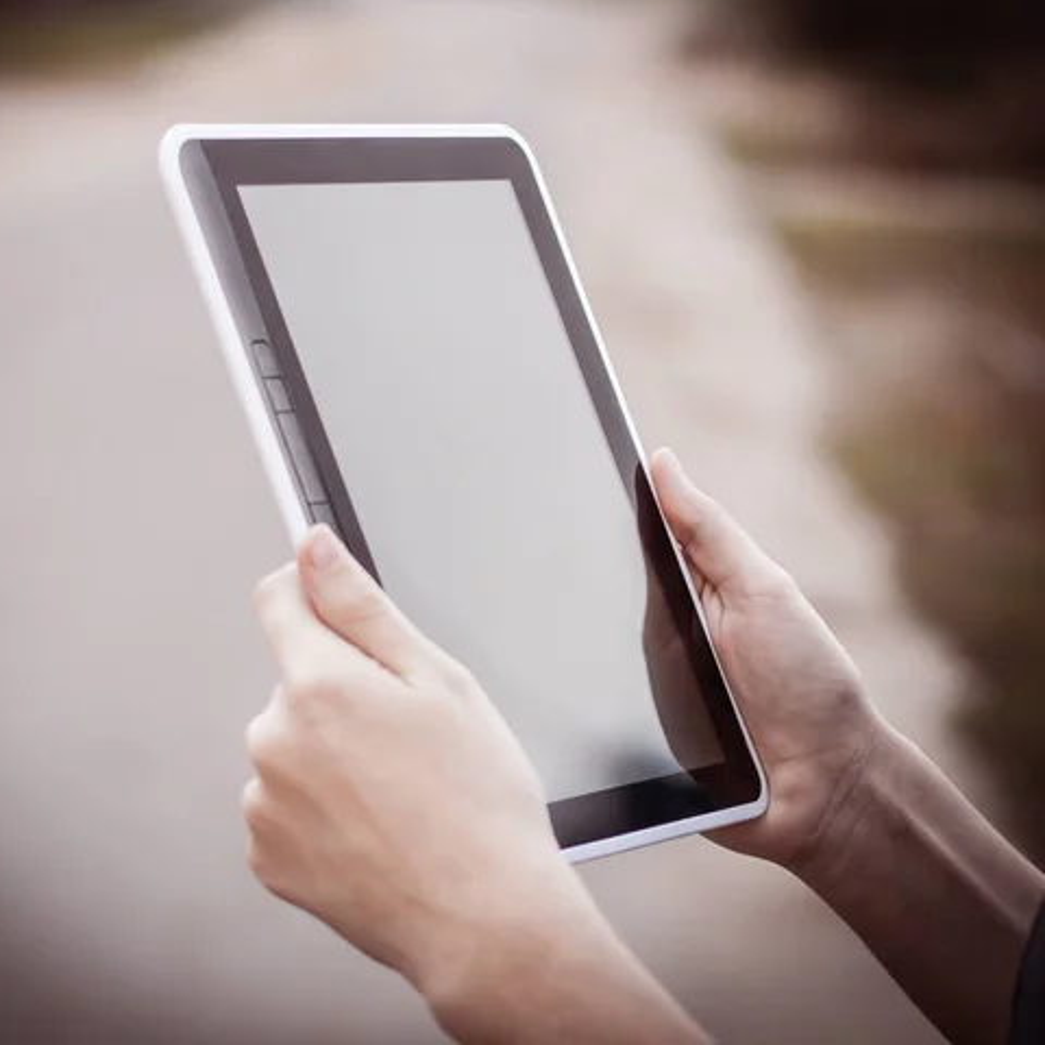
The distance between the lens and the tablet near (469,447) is 60.1 centimetres.
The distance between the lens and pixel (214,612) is 69.8 centimetres.
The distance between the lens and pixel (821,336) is 83.5 centimetres.
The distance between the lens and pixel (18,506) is 67.6 centimetres.
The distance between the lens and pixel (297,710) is 53.1 centimetres.
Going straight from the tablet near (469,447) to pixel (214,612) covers 13.3 centimetres.
